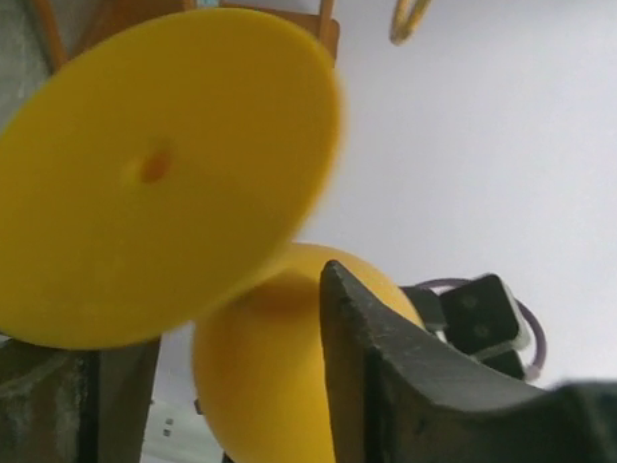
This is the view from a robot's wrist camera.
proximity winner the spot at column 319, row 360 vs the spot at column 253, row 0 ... spot at column 319, row 360
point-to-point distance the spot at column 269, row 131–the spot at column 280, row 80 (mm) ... 11
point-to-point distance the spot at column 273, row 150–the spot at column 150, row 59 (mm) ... 36
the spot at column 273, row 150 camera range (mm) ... 97
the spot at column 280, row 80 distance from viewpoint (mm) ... 104
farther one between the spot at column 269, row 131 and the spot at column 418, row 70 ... spot at column 418, row 70
